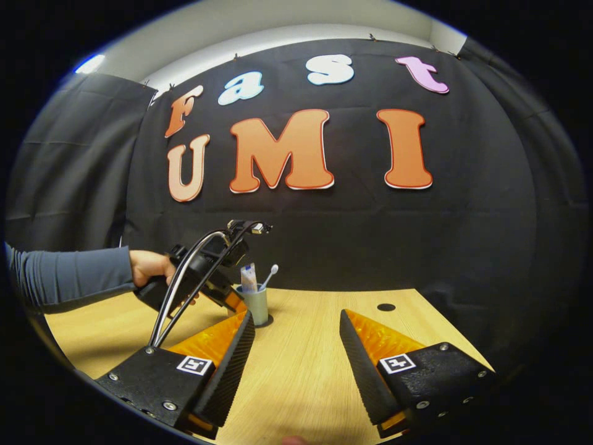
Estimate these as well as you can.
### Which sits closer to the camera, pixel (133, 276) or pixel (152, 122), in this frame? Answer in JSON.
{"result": "pixel (133, 276)"}

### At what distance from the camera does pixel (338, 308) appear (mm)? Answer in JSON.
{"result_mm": 490}

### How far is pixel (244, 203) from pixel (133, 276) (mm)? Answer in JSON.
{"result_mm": 471}

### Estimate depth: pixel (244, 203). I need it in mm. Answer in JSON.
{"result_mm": 657}

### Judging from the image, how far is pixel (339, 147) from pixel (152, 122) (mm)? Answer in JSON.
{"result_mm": 1086}

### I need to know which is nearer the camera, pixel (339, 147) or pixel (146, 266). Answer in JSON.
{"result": "pixel (146, 266)"}

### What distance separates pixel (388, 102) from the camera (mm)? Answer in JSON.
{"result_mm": 467}

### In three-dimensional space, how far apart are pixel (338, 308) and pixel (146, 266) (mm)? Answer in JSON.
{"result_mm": 476}

